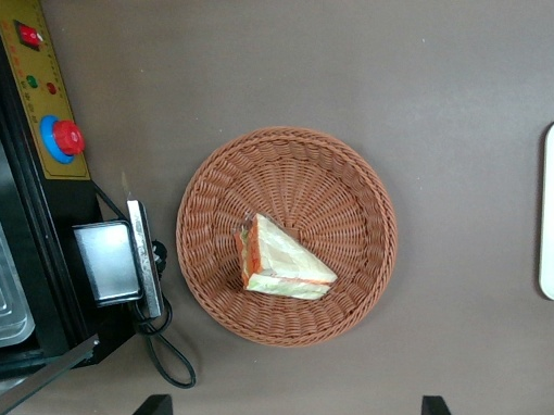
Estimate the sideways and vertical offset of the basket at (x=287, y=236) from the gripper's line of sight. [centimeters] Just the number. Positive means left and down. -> [4.5, -2.6]
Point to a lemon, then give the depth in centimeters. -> No lemon visible.
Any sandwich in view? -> Yes.
